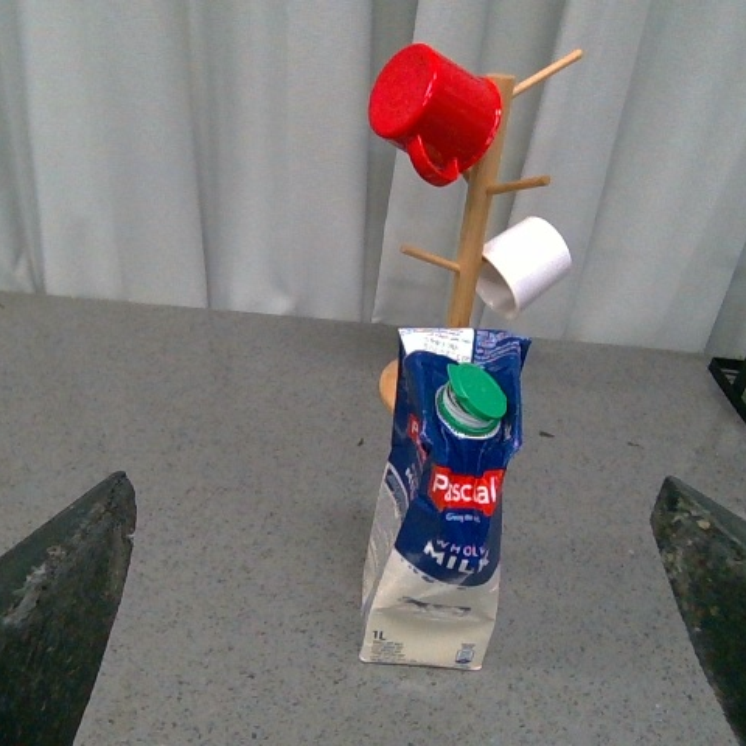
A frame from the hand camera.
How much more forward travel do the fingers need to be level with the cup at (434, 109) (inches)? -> 14.3
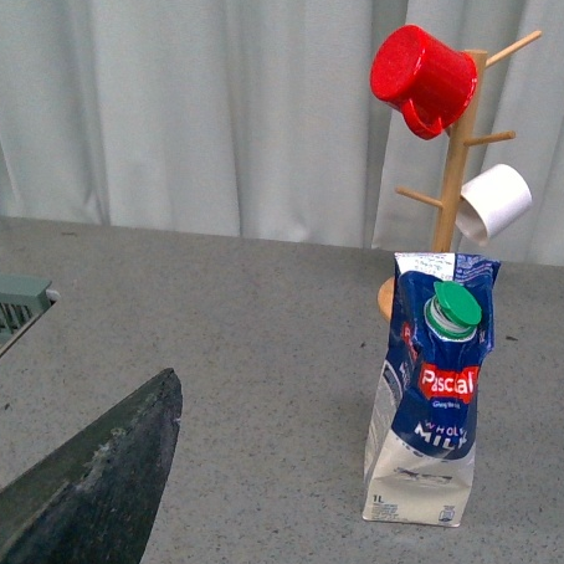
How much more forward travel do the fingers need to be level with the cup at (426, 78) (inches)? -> 14.3
